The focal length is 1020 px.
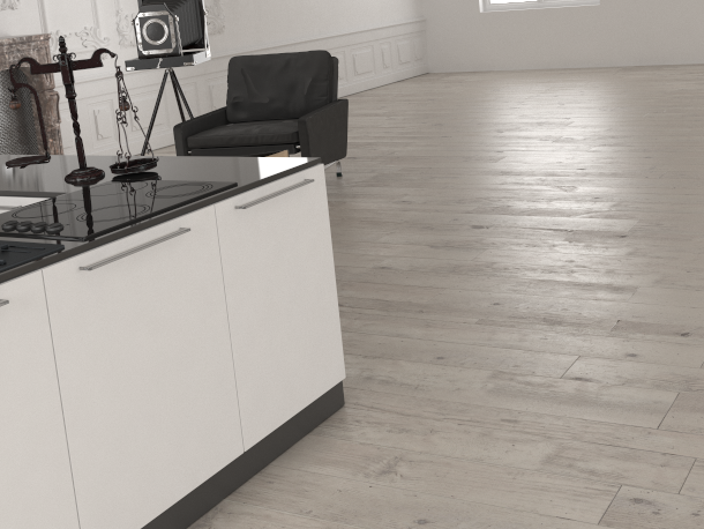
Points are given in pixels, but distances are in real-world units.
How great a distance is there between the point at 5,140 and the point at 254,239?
19.2ft

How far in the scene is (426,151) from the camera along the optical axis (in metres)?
8.34

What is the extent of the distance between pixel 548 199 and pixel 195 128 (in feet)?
8.27

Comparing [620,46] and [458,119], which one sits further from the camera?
[620,46]

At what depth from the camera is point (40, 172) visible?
3.73m

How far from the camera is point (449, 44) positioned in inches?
559

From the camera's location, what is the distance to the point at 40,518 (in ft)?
8.40

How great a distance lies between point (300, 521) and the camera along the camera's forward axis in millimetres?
2987

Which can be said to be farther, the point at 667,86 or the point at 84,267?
the point at 667,86

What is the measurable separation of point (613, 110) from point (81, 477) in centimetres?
776

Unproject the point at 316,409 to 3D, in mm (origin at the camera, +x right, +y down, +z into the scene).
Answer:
(-114, 479, 3550)

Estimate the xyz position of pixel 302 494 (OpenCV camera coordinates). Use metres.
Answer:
(-0.14, 0.66, 3.13)

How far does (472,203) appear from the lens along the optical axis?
21.0ft

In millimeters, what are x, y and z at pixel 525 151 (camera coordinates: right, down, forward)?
(1362, -874, 7906)

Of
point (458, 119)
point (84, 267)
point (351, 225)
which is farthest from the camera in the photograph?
point (458, 119)

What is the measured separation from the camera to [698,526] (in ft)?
8.88

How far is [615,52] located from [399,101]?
10.8ft

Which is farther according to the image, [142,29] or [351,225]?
[142,29]

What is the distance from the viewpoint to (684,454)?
307cm

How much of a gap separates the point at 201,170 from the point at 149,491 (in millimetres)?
1078

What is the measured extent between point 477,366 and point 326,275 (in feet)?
2.47

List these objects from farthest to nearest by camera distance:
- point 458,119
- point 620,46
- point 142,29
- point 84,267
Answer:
point 620,46 → point 458,119 → point 142,29 → point 84,267

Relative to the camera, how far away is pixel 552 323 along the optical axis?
4.23 m
